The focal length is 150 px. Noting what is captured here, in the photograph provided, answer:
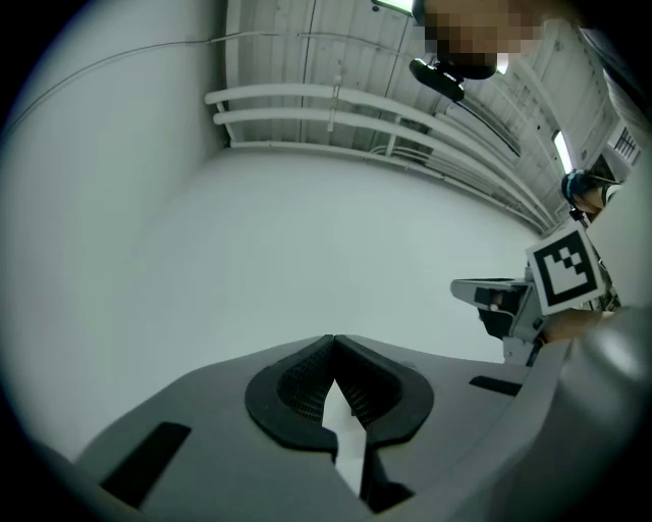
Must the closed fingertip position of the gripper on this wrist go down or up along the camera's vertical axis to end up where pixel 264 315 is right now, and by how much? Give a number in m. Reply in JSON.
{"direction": "down", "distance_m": 0.143}

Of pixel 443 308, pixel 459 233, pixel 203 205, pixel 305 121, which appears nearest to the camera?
pixel 443 308

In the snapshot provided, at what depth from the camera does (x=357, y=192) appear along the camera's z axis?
99.6 centimetres

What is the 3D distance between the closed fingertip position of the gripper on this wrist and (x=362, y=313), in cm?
49.1

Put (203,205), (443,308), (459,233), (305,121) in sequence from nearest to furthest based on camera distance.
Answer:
(443,308) < (203,205) < (459,233) < (305,121)

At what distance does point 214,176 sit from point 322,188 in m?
0.83

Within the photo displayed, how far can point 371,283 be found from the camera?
636 mm

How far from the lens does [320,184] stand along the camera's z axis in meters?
0.99

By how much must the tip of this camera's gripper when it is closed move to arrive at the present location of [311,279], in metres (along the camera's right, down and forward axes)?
(-0.076, 0.027, 0.497)

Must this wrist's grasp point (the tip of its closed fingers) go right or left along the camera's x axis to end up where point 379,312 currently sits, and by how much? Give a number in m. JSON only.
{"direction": "right", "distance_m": 0.193}

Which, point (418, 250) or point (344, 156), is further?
point (344, 156)

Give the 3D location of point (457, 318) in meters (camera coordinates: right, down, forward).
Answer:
(0.626, 0.285, 0.587)

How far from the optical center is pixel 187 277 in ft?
1.68

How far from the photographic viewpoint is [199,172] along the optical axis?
0.94 metres

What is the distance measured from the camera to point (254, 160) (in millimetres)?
1097

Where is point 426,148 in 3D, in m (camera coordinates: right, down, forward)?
(0.977, -1.113, 1.179)

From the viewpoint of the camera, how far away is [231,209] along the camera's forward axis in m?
0.76

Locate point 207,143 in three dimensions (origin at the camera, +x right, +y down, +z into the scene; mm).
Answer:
(-1089, -1052, 969)

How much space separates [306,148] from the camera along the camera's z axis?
45.67 inches

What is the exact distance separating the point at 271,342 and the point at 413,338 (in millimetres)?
528

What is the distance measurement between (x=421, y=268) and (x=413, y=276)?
8.5 cm

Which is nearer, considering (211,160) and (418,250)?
(418,250)

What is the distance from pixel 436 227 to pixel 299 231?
922mm

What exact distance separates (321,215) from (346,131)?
1.15m

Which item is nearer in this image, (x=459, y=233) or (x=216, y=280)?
(x=216, y=280)

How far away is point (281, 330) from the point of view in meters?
0.48

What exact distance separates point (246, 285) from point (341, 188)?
33.55 inches
